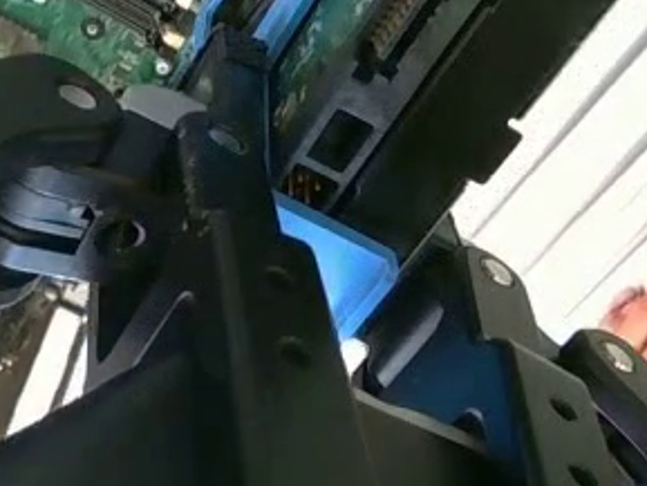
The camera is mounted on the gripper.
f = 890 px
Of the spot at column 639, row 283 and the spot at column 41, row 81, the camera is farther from the spot at column 639, row 283.
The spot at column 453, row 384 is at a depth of 0.116 metres.
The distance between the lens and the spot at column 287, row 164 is 0.130 metres.
